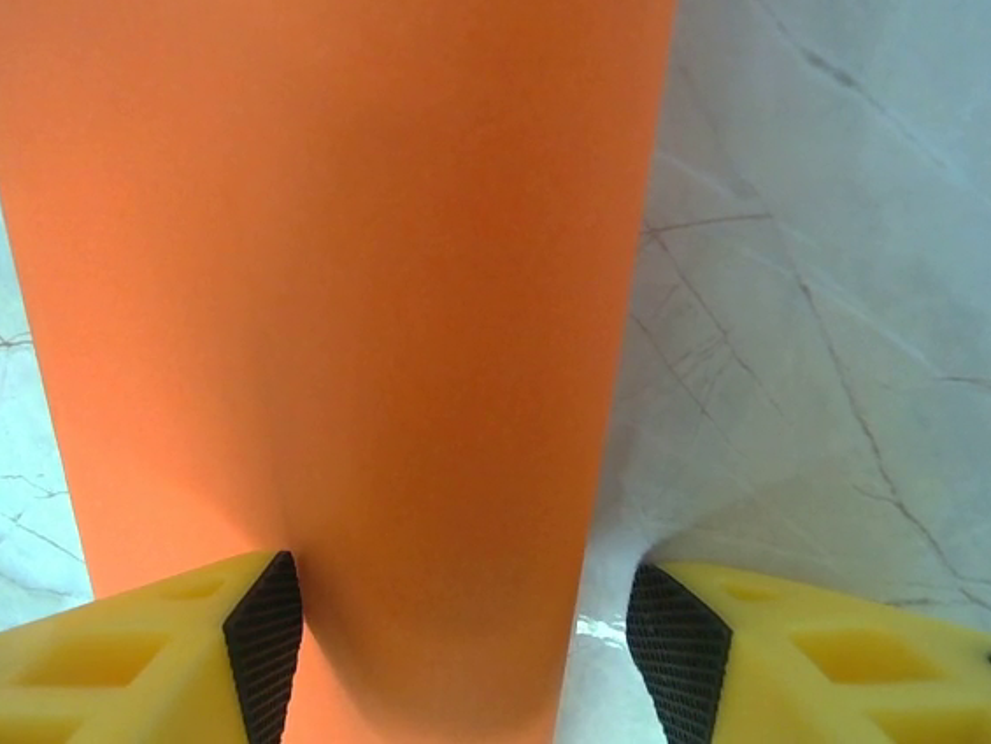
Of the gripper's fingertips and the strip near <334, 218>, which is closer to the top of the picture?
The strip near <334, 218> is nearer the top of the picture than the gripper's fingertips.
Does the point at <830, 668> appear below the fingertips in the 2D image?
Yes.
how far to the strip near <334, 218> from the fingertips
2.0 inches from the fingertips.
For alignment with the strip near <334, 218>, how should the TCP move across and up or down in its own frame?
You'd move 0.6 inches to the left and 1.9 inches up.
